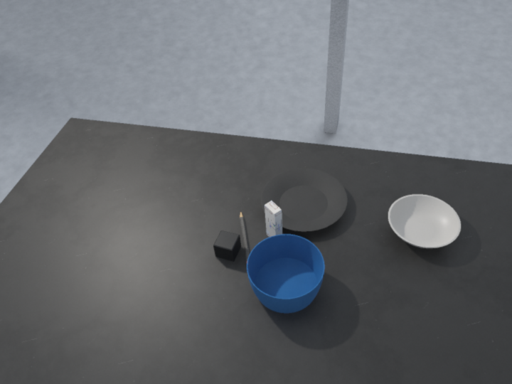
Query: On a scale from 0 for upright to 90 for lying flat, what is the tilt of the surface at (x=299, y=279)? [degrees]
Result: 90 deg
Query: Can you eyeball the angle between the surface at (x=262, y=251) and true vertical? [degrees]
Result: 7 deg
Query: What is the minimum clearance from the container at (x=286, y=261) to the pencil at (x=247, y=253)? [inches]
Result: 0.5 in
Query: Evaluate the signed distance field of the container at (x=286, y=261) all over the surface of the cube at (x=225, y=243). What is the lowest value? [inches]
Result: 1.7 in
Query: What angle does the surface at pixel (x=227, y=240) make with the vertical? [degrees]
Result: 90 deg
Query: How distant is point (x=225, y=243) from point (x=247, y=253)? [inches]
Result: 1.8 in
